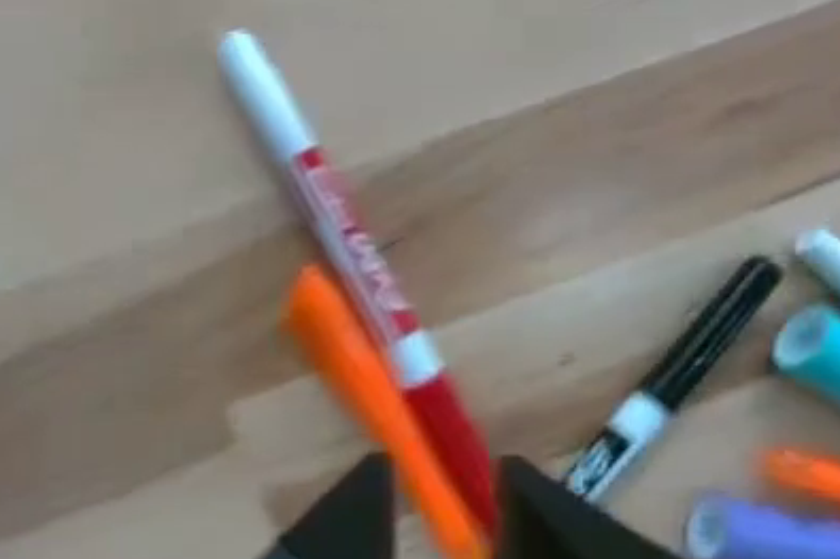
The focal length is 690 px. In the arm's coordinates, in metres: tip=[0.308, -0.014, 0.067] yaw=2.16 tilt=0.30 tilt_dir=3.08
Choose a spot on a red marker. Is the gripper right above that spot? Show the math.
Red marker: pixel (383, 311)
Spot straight below the gripper: (388, 424)
Error right in the picture: about -0.002 m
Error up in the picture: about 0.028 m
Picture right, in the arm's axes = (cos(yaw), sin(yaw)) = (cos(2.16), sin(2.16)) = (-0.556, 0.831)
Picture up, in the arm's axes = (-sin(yaw), cos(yaw)) = (-0.831, -0.556)
Move = error right * picture right + error up * picture up = -0.002 * (-0.556, 0.831) + 0.028 * (-0.831, -0.556) = (-0.022, -0.017) m
Target = tip + move = (0.308, -0.014) + (-0.022, -0.017) = (0.286, -0.031) m
Length of the move = sqrt((-0.022)^2 + (-0.017)^2) = 0.028 m
Lined up (within 0.02 m)? 0.028 >= 0.02, so no
